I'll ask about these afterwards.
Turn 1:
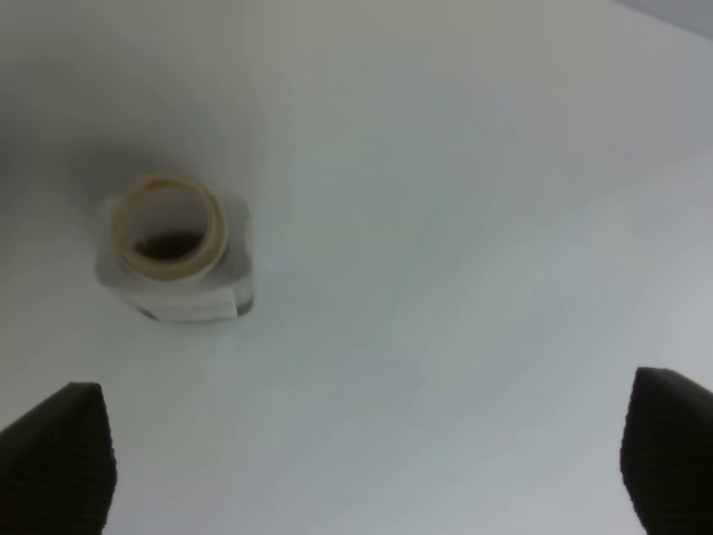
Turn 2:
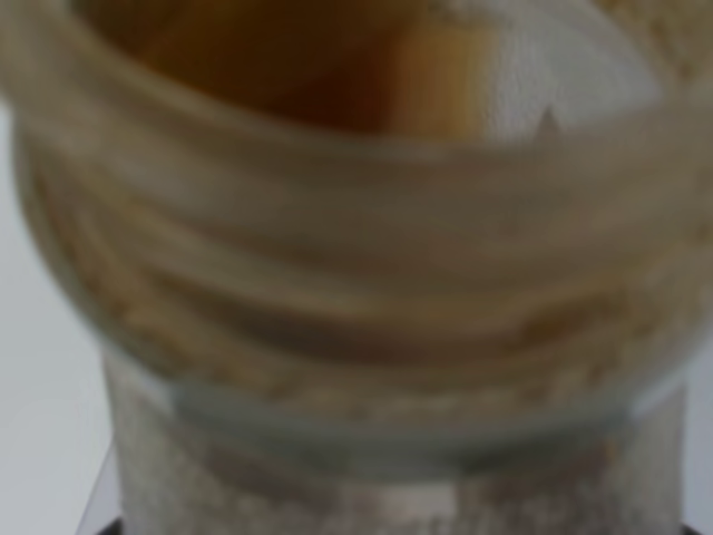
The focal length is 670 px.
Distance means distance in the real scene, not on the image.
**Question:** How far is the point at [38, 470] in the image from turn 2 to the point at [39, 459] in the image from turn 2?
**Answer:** 0.6 cm

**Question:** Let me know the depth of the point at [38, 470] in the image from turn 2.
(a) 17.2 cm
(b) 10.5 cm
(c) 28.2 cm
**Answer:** c

